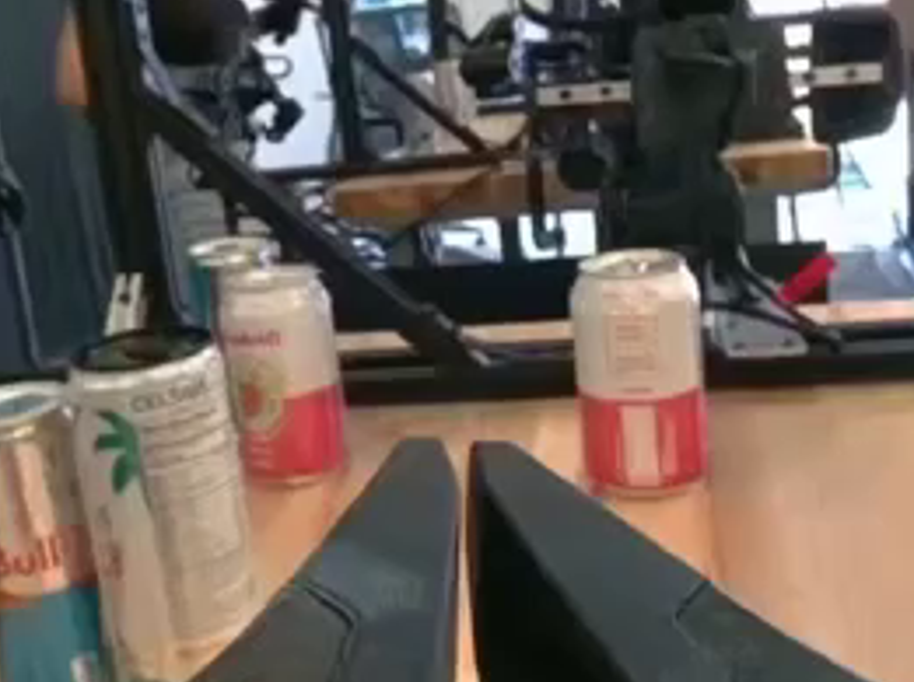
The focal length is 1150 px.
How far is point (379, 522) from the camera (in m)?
0.086
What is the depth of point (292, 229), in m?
0.787
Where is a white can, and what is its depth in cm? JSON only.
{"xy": [281, 347], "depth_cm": 65.0}
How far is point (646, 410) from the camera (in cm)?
58.2
